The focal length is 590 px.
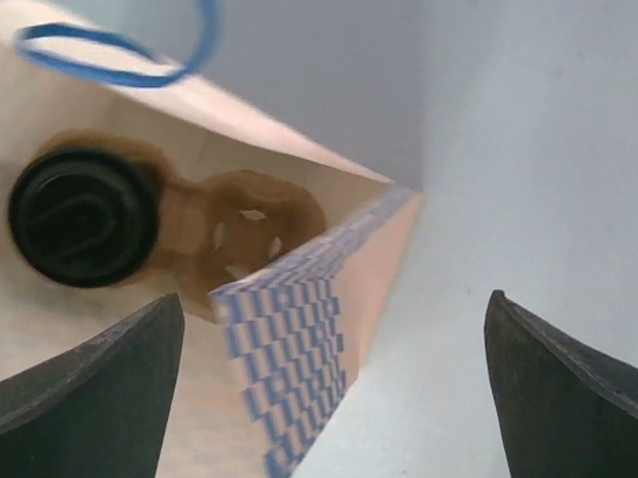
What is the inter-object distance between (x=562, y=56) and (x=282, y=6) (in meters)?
0.231

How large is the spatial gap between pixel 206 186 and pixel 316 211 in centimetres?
8.7

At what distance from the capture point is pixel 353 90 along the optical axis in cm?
48.3

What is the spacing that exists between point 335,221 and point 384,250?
46 millimetres

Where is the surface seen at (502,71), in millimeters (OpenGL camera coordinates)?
(145, 133, -463)

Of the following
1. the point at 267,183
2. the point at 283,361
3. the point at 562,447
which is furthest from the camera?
the point at 267,183

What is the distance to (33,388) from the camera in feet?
0.301

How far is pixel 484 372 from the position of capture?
0.458 metres

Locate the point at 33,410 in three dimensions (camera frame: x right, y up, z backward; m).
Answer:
(-0.039, -0.024, -0.081)

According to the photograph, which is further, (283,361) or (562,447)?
(283,361)

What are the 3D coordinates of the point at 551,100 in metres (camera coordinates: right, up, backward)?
(0.182, 0.109, -0.456)

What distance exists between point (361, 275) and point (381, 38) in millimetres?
193

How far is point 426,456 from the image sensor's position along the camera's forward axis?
0.463 metres

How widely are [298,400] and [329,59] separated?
0.326 meters

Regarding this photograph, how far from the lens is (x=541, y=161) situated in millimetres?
456

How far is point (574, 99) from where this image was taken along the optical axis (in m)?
0.453

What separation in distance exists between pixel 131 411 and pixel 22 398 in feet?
0.094

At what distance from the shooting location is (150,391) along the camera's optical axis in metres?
0.124

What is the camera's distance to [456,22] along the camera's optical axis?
470mm

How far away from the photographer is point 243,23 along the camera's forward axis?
50.0 cm

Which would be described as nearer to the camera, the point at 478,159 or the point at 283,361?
the point at 283,361

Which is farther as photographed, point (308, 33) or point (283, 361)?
point (308, 33)

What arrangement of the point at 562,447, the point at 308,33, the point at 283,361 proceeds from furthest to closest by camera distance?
the point at 308,33 > the point at 283,361 > the point at 562,447
